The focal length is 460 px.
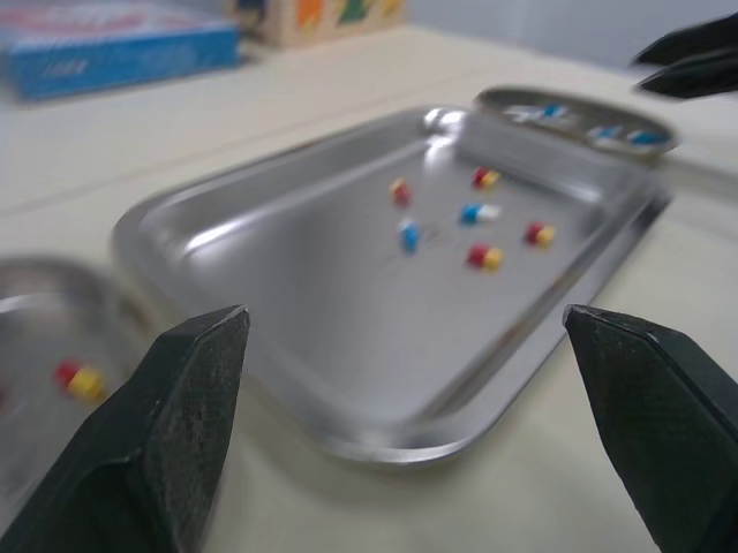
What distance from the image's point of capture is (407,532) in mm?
140

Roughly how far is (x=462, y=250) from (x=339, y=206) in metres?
0.09

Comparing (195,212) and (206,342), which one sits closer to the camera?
(206,342)

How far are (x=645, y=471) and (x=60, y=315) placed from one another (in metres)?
0.22

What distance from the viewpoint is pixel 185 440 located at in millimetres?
66

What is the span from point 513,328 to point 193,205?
0.18m

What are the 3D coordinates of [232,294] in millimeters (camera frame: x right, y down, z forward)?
(-68, 7, 222)

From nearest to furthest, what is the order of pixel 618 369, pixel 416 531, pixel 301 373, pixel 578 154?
pixel 618 369, pixel 416 531, pixel 301 373, pixel 578 154

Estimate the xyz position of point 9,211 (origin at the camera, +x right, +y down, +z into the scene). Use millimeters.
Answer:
(-218, -41, 270)

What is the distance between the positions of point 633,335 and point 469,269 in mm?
176

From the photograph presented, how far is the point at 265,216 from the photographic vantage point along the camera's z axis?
0.28 meters

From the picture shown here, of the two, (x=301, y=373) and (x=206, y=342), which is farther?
(x=301, y=373)

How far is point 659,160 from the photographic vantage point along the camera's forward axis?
0.39 meters

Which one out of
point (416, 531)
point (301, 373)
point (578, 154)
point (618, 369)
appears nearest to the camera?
point (618, 369)

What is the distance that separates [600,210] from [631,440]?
27.4 centimetres

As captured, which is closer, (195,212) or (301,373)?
(301,373)

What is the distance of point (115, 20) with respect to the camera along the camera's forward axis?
0.47 metres

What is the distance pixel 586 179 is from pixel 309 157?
0.659ft

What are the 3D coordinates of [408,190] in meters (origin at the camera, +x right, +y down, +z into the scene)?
(0.026, -0.063, 0.321)

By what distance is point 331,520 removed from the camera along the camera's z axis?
0.462ft

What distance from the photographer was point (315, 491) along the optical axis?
0.484ft

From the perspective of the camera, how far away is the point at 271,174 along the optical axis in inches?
11.17

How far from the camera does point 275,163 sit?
0.938 ft
